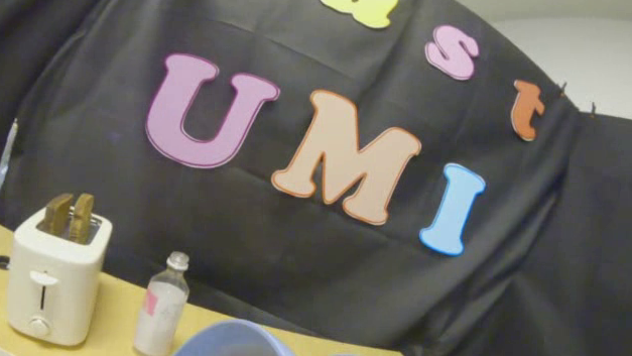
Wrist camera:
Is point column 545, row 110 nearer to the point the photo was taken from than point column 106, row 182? no
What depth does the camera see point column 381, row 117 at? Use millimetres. ~917 mm
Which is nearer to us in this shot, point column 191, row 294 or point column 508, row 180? point column 191, row 294
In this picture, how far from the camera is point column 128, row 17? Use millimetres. ~734 mm
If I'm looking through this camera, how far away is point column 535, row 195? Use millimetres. ~1031 mm
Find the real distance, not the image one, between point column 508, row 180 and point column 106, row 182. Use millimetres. ~1265 mm
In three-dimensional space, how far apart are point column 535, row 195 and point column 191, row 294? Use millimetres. ~1217 mm
